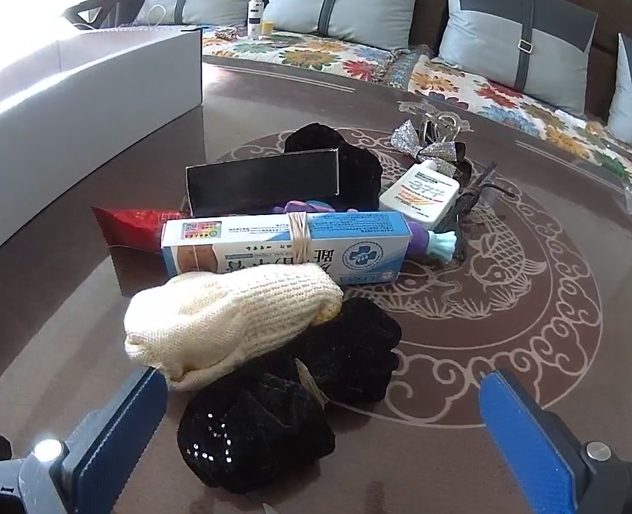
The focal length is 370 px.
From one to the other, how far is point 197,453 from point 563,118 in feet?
4.072

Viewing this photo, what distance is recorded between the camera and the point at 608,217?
1.171 ft

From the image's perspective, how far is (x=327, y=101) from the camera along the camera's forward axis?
46.5cm

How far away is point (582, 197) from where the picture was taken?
38.0 cm

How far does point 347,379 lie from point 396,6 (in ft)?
4.175

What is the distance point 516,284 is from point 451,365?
10.1 centimetres

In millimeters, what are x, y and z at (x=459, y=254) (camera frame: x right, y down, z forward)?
(108, -2, 267)

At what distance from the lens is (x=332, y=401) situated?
0.175 meters

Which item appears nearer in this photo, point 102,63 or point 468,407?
point 468,407

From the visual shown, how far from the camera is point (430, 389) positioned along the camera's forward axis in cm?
18.5

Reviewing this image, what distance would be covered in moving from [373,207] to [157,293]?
6.74 inches

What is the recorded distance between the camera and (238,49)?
0.909 metres

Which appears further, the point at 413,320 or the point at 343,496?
the point at 413,320

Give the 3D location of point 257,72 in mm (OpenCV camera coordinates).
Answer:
(-95, -296, 541)

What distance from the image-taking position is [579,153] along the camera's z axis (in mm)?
699

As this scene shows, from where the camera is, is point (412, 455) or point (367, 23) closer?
point (412, 455)

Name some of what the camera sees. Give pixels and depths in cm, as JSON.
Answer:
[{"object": "white-and-blue carton", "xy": [285, 249], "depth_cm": 20.0}, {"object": "long white cardboard box", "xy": [13, 138], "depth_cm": 19.9}, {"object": "small white tube", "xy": [427, 195], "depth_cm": 29.3}, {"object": "black box", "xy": [264, 180], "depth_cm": 23.1}, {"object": "red packet", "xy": [134, 222], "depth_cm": 20.7}, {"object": "cream knitted glove", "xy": [230, 319], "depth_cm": 15.3}]

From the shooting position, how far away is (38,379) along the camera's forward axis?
15.7cm
